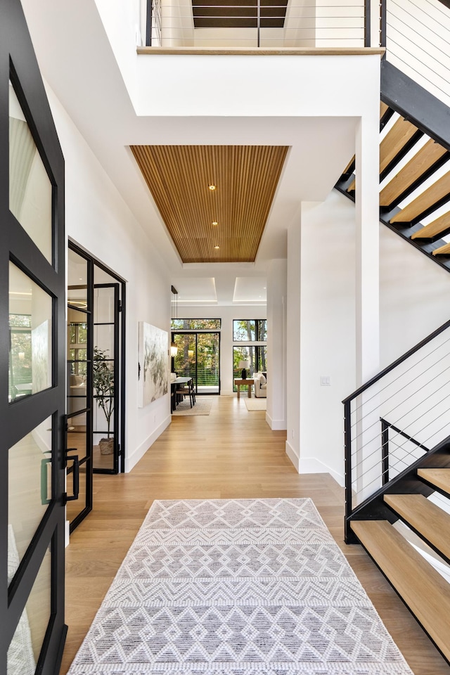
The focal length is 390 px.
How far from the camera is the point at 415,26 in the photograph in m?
3.78

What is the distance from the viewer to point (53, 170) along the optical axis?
148cm

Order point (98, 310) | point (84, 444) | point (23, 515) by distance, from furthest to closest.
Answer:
point (98, 310)
point (84, 444)
point (23, 515)

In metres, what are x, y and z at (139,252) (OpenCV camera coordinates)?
(-1.07, -1.07, 4.87)

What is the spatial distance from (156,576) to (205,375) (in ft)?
34.7

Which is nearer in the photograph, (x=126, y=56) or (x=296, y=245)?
(x=126, y=56)

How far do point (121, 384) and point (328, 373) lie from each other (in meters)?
2.25

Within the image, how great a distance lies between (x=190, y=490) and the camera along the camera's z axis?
3734 millimetres

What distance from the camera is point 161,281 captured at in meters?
6.57

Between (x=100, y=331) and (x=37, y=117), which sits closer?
(x=37, y=117)

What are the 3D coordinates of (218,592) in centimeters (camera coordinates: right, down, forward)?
(-4, 141, 215)

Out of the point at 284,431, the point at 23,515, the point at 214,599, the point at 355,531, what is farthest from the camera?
the point at 284,431

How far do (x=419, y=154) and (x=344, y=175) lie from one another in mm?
1233

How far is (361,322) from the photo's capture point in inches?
109

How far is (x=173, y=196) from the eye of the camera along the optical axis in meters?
4.29

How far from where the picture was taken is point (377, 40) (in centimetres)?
353

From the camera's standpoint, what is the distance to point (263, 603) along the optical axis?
6.73ft

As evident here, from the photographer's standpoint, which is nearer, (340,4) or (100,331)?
(340,4)

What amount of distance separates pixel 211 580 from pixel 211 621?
351 mm

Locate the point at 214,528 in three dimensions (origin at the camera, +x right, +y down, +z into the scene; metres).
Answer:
(-0.08, 1.43, 2.92)

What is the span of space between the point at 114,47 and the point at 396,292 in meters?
3.43

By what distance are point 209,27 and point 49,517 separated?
5981 millimetres

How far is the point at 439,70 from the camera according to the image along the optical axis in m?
3.77
